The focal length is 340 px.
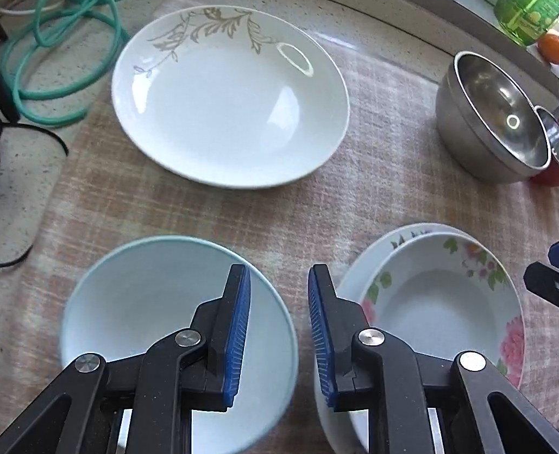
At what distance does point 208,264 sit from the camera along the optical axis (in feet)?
0.519

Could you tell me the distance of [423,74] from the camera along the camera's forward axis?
1.289ft

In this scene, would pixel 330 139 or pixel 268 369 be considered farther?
pixel 330 139

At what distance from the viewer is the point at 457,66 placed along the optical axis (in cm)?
24.8

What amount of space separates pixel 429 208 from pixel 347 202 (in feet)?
0.275

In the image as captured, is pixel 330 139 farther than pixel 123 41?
No

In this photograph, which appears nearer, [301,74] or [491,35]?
[301,74]

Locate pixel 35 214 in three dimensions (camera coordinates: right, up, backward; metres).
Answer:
(-0.187, 0.004, -0.208)

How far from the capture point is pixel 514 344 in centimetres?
21.7

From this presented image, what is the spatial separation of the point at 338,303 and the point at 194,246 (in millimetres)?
80

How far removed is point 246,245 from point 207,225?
29 mm

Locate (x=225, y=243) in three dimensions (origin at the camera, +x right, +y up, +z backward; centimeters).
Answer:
(-3.5, -1.1, -21.7)

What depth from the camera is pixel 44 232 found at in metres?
0.178

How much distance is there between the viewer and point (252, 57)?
27.0 cm

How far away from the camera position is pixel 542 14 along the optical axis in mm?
327

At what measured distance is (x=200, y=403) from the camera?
0.237ft

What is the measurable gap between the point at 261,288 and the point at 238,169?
0.097 m

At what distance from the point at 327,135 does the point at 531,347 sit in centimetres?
31.0

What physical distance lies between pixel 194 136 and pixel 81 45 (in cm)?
18.7

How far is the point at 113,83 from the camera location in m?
0.191

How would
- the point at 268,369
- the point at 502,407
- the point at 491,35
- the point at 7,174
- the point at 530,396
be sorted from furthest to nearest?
the point at 491,35 > the point at 530,396 > the point at 7,174 > the point at 268,369 > the point at 502,407

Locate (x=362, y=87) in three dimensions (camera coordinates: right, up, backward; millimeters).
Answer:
(82, 135, -298)

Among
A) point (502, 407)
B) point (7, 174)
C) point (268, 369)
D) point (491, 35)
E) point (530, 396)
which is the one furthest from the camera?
point (491, 35)
